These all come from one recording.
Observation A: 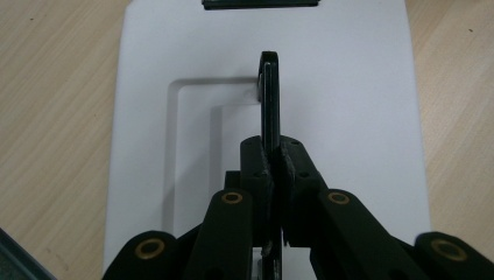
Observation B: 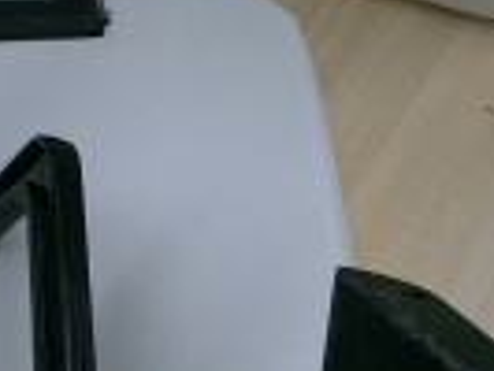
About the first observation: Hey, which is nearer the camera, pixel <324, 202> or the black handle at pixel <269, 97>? pixel <324, 202>
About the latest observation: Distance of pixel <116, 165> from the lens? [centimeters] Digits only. 19.4
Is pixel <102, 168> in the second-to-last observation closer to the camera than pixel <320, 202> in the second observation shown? yes
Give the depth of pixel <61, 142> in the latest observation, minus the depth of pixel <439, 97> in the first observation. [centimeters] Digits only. -2.9
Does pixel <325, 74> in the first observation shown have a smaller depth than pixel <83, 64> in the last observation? yes
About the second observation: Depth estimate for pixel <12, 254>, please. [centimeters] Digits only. 18.1
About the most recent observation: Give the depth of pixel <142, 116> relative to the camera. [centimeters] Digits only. 20.1
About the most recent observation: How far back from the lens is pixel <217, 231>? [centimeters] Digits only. 19.2
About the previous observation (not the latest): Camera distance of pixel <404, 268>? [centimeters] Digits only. 4.9
